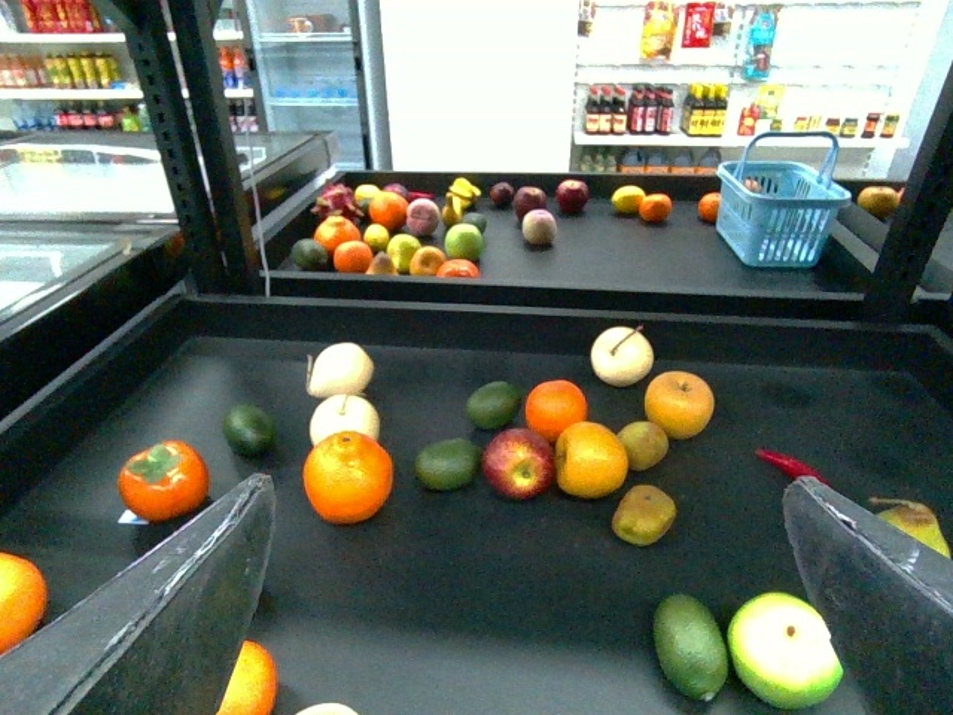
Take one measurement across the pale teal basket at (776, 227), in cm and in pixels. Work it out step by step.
True size ≈ 27.4 cm
Opposite edges: (721, 199), (849, 199)
Apparent size = 849 - 721 = 128 px
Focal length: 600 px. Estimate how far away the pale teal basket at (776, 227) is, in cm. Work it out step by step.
Depth = focal length · true size / apparent size = 600 · 27.4 / 128 = 128.4 cm
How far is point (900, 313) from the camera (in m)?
0.940
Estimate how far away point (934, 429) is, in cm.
79.5
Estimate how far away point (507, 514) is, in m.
0.667
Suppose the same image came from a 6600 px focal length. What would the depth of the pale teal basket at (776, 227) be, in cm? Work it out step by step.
Depth = focal length · true size / apparent size = 6600 · 27.4 / 128 = 1412.8 cm
